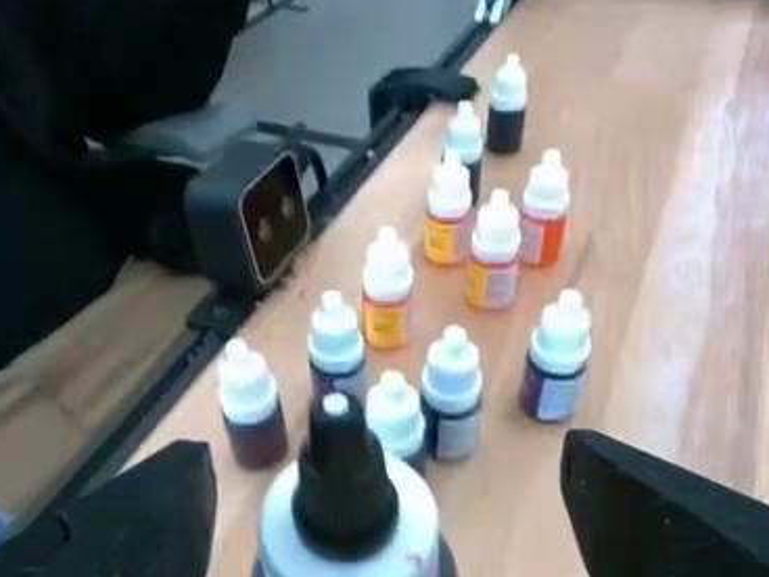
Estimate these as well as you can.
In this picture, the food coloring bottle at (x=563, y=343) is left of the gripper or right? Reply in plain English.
For the food coloring bottle at (x=563, y=343), it's right.
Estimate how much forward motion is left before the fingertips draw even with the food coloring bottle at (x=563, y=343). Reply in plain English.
Still 0.096 meters.
